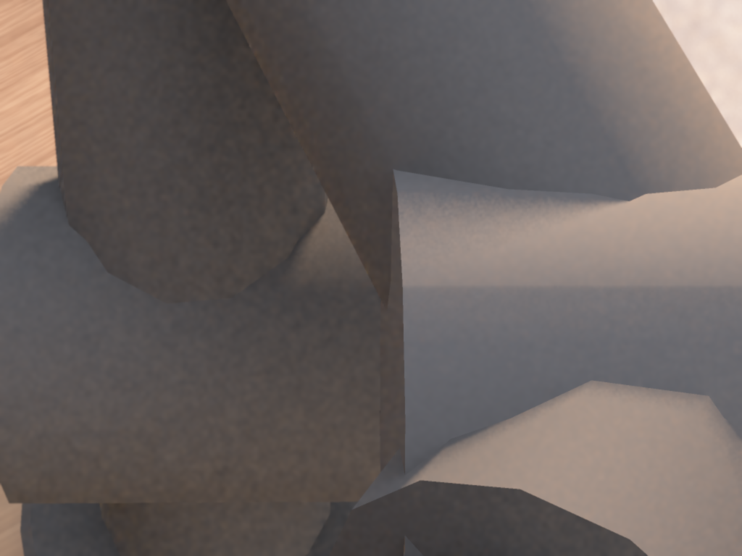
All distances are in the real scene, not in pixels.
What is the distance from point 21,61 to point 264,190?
0.393m

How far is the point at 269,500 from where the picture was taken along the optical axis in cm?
44.2

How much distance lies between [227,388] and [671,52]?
173 mm

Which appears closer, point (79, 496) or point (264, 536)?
point (79, 496)

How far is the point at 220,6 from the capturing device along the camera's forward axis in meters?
0.372

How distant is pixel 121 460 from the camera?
420 mm

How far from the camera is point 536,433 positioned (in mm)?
237

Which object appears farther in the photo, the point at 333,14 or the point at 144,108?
the point at 144,108

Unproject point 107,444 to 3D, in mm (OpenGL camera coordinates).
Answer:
(-75, -47, -417)

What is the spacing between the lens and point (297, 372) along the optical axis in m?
0.410

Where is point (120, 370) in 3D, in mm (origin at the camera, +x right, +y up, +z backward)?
(-69, -26, -408)

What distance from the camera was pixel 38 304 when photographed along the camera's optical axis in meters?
0.408

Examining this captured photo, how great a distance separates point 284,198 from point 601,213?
0.156 m

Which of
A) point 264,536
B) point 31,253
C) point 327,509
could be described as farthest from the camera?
point 327,509

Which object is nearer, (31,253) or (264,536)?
(31,253)

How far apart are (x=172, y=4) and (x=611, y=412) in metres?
0.182

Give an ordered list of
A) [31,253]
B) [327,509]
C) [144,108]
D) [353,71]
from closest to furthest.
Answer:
1. [353,71]
2. [144,108]
3. [31,253]
4. [327,509]

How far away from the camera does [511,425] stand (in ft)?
0.790

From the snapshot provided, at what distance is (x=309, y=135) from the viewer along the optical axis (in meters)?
0.306

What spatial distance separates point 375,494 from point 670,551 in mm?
51

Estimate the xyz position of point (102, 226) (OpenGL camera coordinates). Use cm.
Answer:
(-7.4, 1.4, -40.6)

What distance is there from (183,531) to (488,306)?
0.244m

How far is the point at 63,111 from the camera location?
1.317 ft
